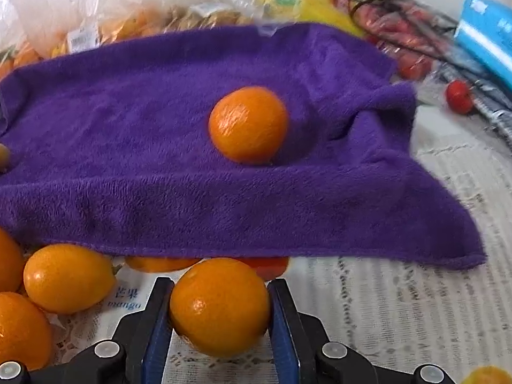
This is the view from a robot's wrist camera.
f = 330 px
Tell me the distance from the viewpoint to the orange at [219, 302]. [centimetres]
9.6 centimetres
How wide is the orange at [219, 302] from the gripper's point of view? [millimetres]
32 millimetres
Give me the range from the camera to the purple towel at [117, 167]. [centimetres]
20.0 centimetres
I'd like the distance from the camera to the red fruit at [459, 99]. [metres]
0.198 metres
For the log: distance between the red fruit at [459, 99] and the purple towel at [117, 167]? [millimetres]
258 millimetres
